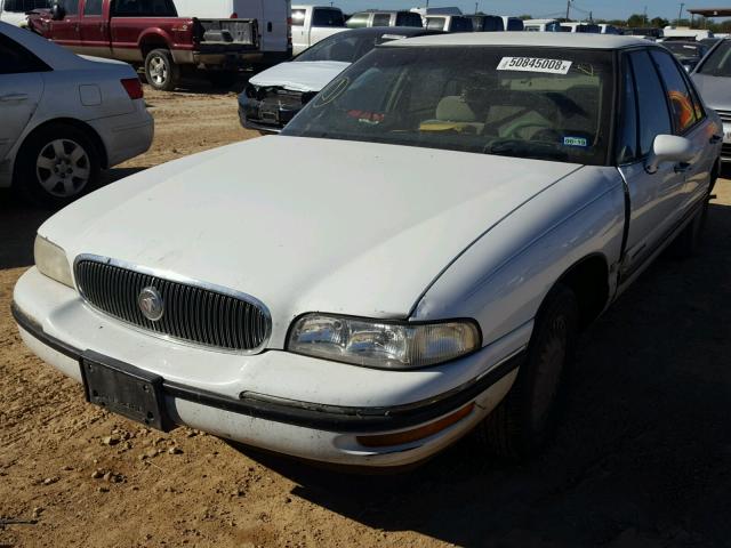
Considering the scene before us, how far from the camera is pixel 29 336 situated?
2.84m

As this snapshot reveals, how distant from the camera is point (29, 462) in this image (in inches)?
116

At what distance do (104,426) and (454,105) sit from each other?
2.13 m

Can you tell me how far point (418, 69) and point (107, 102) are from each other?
3.62 metres

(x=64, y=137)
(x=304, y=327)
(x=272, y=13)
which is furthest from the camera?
(x=272, y=13)

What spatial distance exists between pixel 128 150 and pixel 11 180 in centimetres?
105

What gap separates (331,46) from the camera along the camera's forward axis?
10.2m

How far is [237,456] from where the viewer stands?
3043 millimetres

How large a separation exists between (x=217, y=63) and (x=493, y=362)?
534 inches

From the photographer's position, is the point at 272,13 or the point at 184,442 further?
the point at 272,13

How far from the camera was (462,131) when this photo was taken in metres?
3.57

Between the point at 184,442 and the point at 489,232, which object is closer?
the point at 489,232

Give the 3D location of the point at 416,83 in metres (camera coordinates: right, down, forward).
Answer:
(0.26, -0.96, 3.89)

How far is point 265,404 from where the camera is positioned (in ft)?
7.35

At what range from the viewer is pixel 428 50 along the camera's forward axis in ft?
13.1

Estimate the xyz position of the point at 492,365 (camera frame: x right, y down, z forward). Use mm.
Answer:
(397, 286, 2391)

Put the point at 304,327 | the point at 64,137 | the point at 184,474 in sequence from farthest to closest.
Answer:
1. the point at 64,137
2. the point at 184,474
3. the point at 304,327

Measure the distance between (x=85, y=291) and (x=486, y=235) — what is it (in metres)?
1.45

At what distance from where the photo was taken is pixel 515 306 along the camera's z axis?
8.15 ft

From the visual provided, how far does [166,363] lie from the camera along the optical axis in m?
2.42

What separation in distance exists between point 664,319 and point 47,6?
61.8ft

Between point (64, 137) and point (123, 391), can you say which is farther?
point (64, 137)

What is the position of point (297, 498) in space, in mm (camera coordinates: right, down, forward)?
(-248, 818, 2797)
